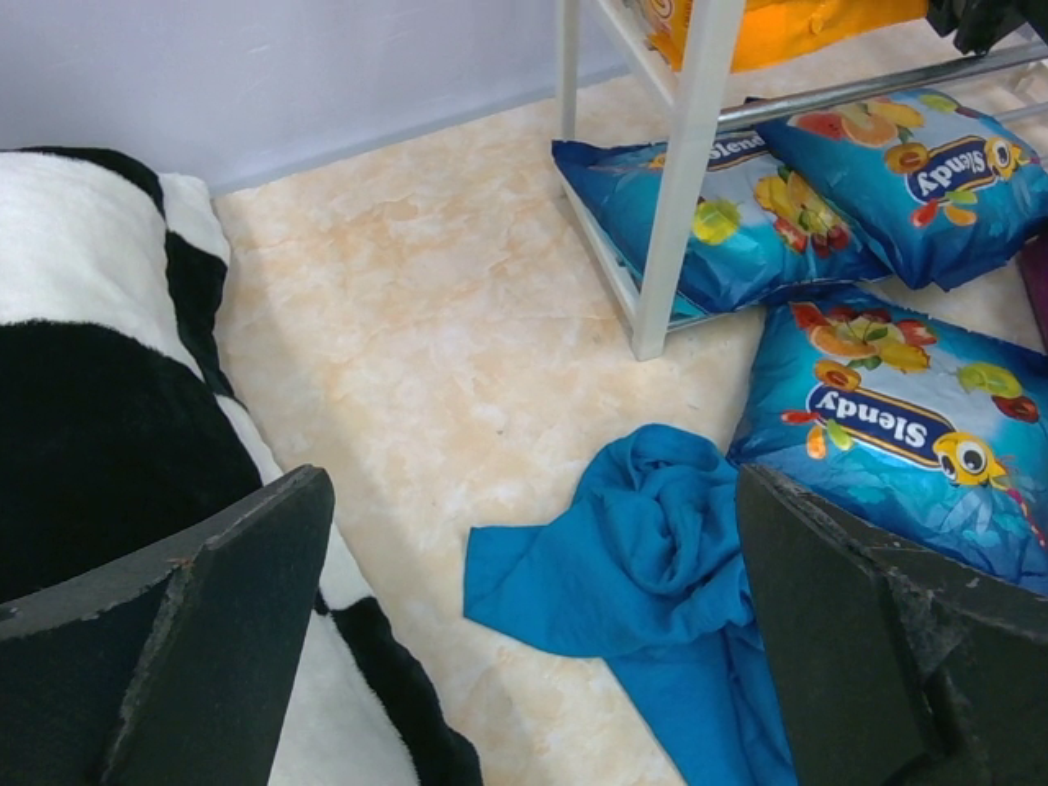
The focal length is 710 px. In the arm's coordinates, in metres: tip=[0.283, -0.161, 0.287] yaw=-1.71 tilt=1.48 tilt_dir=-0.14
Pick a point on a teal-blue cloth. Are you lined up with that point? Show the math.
Teal-blue cloth: at (614, 585)
Where the gripper would land if lowered vertically: (543, 725)
Gap right in the picture ≈ 0.038 m
Gap up in the picture ≈ 0.062 m
Picture right, in the arm's axes = (cos(yaw), sin(yaw)) = (cos(-1.71), sin(-1.71)) = (-0.139, -0.990)
Picture up, in the arm's axes = (-sin(yaw), cos(yaw)) = (0.990, -0.139)
Move = gap right · picture right + gap up · picture up = 0.038 · (-0.139, -0.990) + 0.062 · (0.990, -0.139) = (0.056, -0.046) m
New position = tip + move = (0.283, -0.161) + (0.056, -0.046) = (0.339, -0.207) m
Distance to move = √(0.056² + (-0.046)²) = 0.072 m
Lined up (within 0.02 m)? 0.072 ≥ 0.02, so no
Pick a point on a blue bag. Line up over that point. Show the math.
Blue bag: at (904, 408)
Where the gripper would land if lowered vertically: (543, 725)
Gap right in the picture ≈ 0.215 m
Gap up in the picture ≈ 0.162 m
Picture right, in the arm's axes = (cos(yaw), sin(yaw)) = (cos(-1.71), sin(-1.71)) = (-0.139, -0.990)
Picture up, in the arm's axes = (-sin(yaw), cos(yaw)) = (0.990, -0.139)
Move = gap right · picture right + gap up · picture up = 0.215 · (-0.139, -0.990) + 0.162 · (0.990, -0.139) = (0.130, -0.235) m
New position = tip + move = (0.283, -0.161) + (0.130, -0.235) = (0.413, -0.396) m
Distance to move = √(0.130² + (-0.235)²) = 0.269 m
Lined up before the move (within 0.02 m)? 0.269 ≥ 0.02, so no
